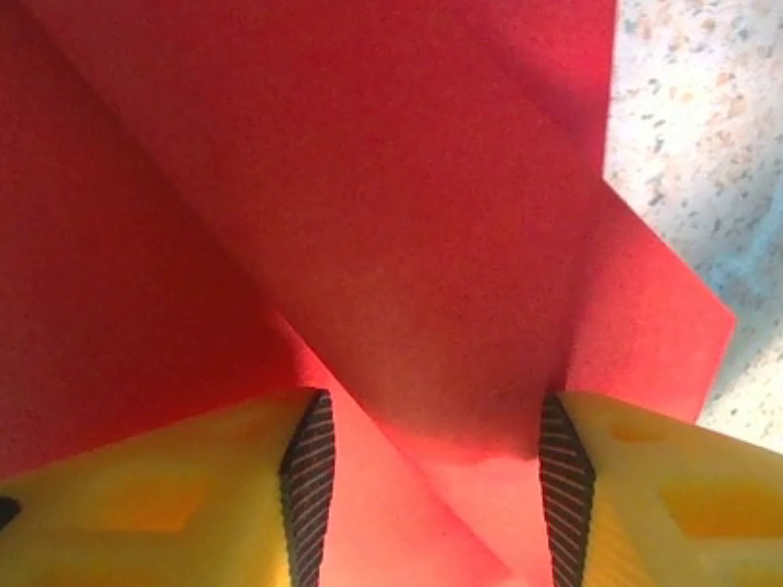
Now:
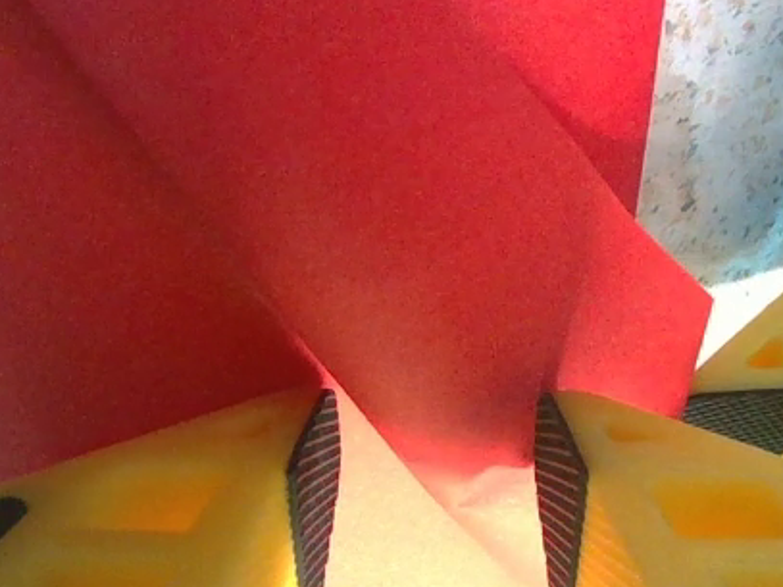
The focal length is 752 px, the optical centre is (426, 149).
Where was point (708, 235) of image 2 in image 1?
[678, 229]
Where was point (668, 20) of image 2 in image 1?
[627, 19]
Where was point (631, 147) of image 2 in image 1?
[596, 142]
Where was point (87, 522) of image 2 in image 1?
on the gripper
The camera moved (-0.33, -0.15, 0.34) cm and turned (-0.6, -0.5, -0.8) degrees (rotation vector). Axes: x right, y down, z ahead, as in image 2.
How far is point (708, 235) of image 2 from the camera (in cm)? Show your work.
In image 1: (678, 229)
Lens distortion: small
Without the rotation = (678, 229) rotated by (0.6, 0.5, 0.8) degrees = (684, 225)
Parallax in x = 684 − 708 = -24 px
Pixels from centre = 684 − 426 = 258 px
Depth = (focal length × move right − pixels from centre × move ahead) / parallax = (752 × (-0.33) − 258 × 0.34) / (-24) = (-248.16 − 87.72) / (-24) = -335.88 / (-24) = 14.0 cm
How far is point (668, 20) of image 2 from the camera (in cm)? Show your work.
In image 1: (627, 19)
Lens distortion: small
Without the rotation = (627, 19) rotated by (0.6, 0.5, 0.8) degrees = (636, 13)
Parallax in x = 636 − 668 = -32 px
Pixels from centre = 636 − 426 = 210 px
Depth = (focal length × move right − pixels from centre × move ahead) / parallax = (752 × (-0.33) − 210 × 0.34) / (-32) = (-248.16 − 71.4) / (-32) = -319.56 / (-32) = 10.0 cm
